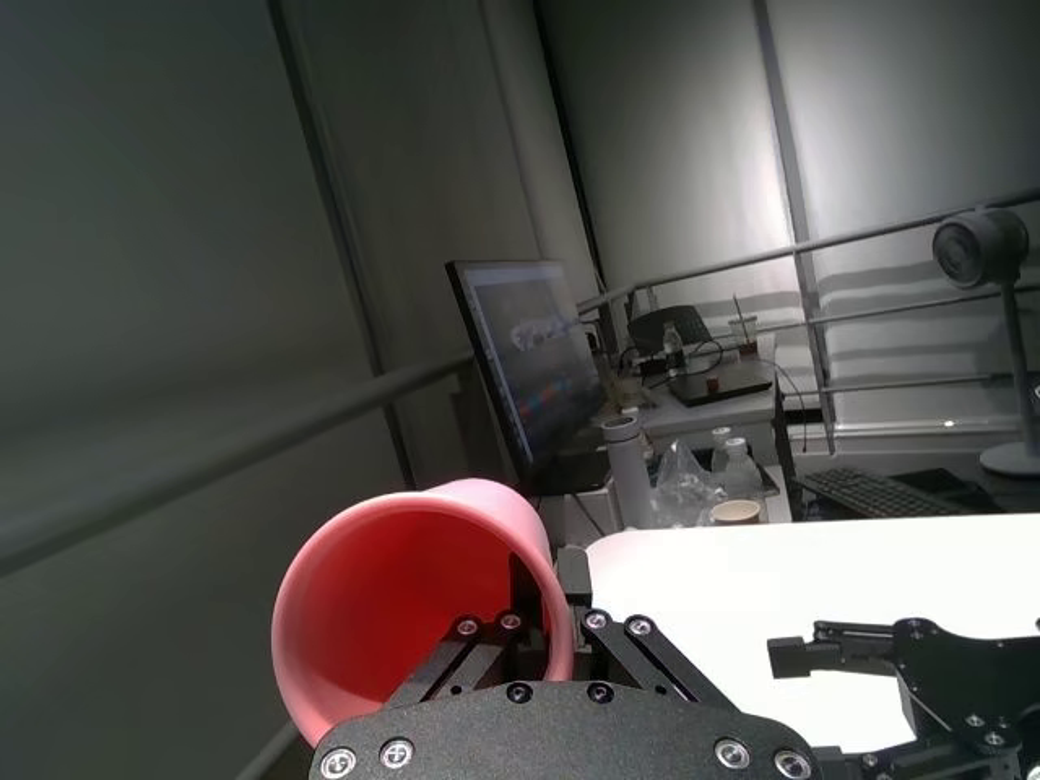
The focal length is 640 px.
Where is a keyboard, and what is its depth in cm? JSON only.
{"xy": [862, 485], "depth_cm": 118.8}
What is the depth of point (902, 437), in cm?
283.5
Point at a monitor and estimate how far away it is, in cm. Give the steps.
Position in the image: (528, 372)
Edges: (500, 262), (564, 440)
Apparent span = sqrt((564 - 500)^2 + (440 - 262)^2) = 189 px
Physical span ≈ 35.2 cm
Distance from the camera = focal length * physical span / apparent span = 640 * 35.2 / 189 = 119.2 cm
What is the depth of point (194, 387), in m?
0.916
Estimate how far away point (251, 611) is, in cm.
93.5
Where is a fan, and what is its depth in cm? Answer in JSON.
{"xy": [982, 252], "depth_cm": 214.5}
